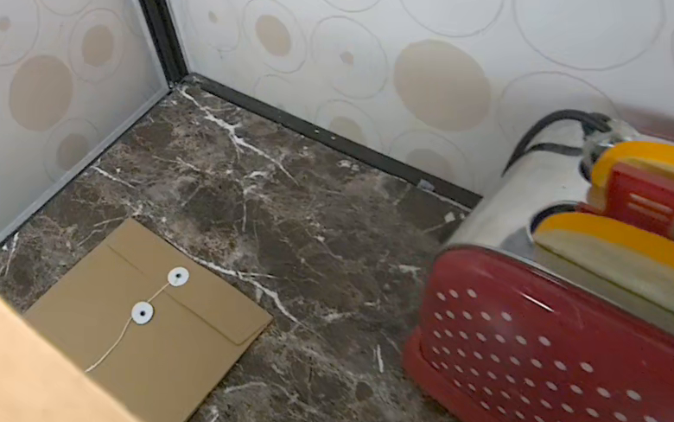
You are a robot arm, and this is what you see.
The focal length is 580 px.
From the viewpoint of this photo, the surface at 289,39 is 75cm away.
From where the picture was taken, the surface at 209,186 is about 74cm away.
The surface at 264,324 appears at a camera distance of 61cm.
